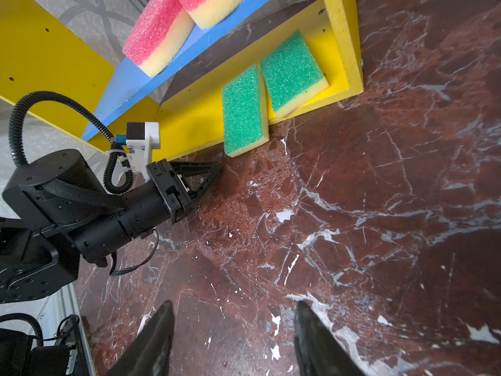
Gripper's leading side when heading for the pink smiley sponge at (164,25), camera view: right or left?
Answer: left
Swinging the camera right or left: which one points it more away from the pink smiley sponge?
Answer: right
